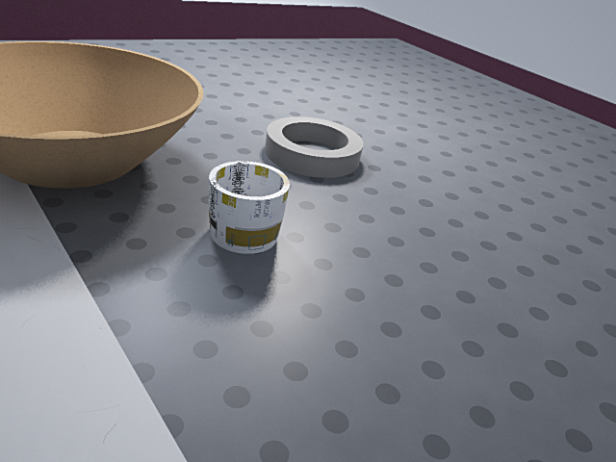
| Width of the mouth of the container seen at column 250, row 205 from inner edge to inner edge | 55 millimeters |
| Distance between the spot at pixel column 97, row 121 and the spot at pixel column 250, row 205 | 264 millimeters |
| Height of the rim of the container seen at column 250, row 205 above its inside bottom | 50 millimeters |
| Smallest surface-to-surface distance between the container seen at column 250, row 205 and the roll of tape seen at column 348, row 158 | 102 millimeters |
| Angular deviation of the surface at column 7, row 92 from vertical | 41 deg |
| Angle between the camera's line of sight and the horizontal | 33 deg |
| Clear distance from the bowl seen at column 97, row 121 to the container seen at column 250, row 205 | 52 millimeters |
